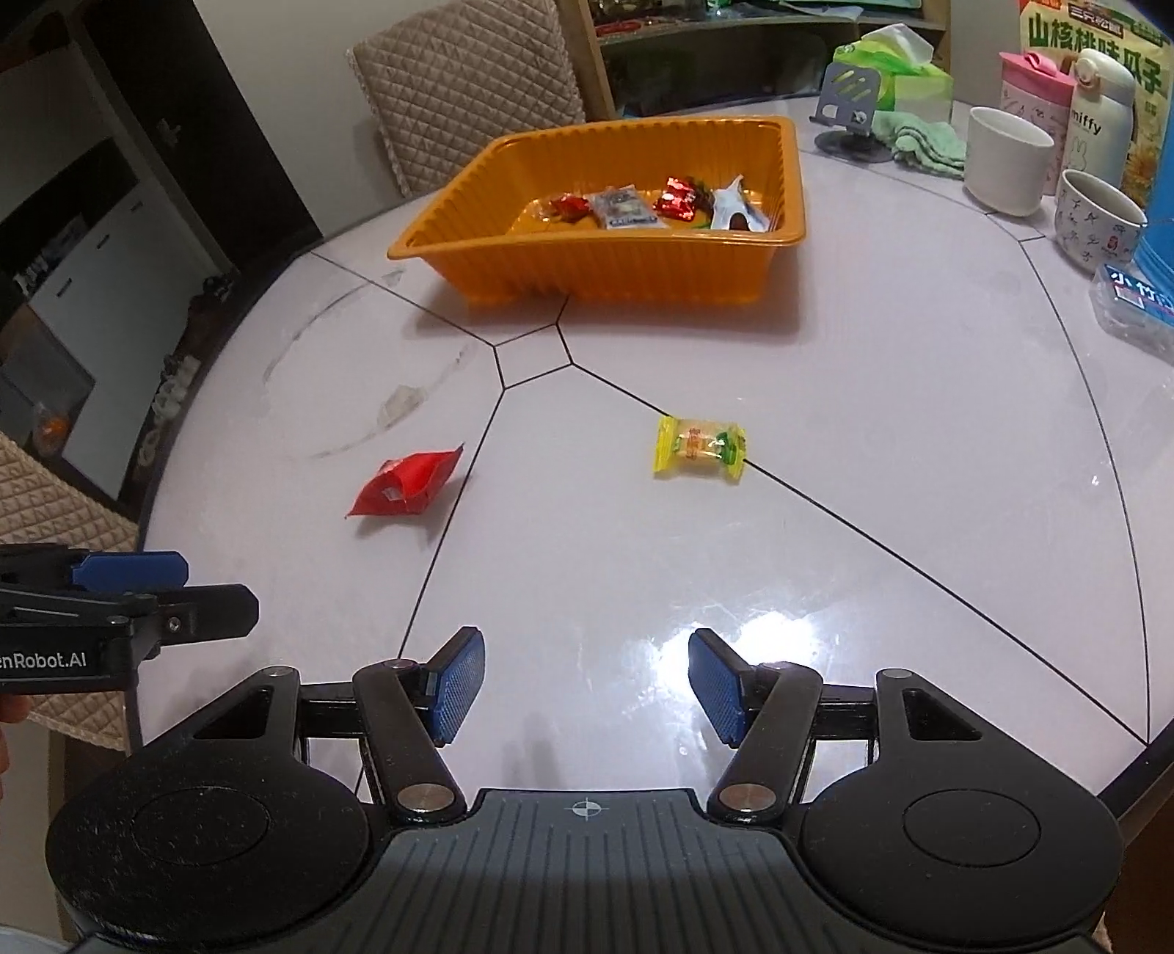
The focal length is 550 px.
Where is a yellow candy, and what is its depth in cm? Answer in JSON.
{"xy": [698, 448], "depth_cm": 26.2}
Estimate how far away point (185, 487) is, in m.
0.378
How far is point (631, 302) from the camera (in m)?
0.351
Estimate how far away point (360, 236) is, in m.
0.531
